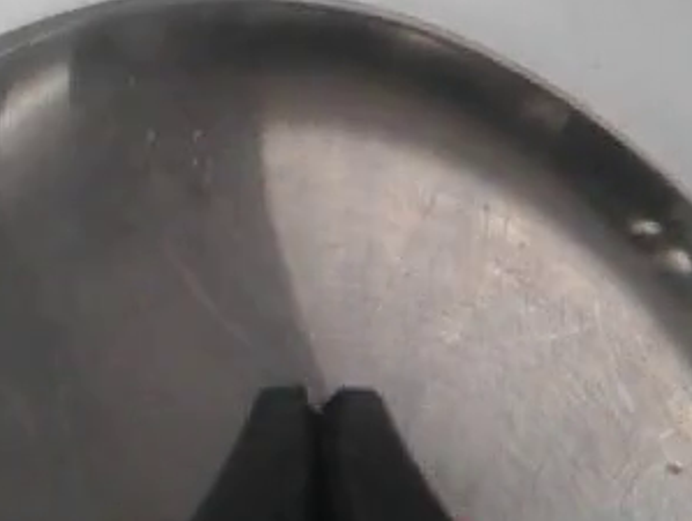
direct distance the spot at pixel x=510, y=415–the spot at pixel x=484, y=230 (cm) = 4.4
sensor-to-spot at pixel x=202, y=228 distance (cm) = 22.3
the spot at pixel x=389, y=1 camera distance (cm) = 28.2
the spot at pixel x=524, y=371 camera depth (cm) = 24.9
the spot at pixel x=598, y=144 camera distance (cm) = 27.6
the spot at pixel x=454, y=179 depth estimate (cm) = 26.3
